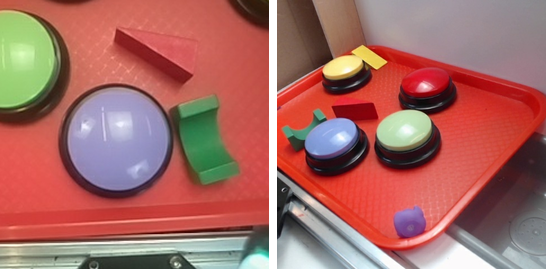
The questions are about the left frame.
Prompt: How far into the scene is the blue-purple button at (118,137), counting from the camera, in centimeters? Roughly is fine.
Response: Its depth is about 26 cm.

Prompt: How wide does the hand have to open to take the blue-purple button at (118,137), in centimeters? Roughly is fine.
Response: I'd put it at 8 cm.

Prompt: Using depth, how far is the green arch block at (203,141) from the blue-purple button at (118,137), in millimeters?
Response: Roughly 69 mm.

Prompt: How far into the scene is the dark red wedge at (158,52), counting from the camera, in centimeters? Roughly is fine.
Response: Looks like 27 cm.

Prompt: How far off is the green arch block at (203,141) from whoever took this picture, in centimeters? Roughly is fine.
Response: 28 cm or so.

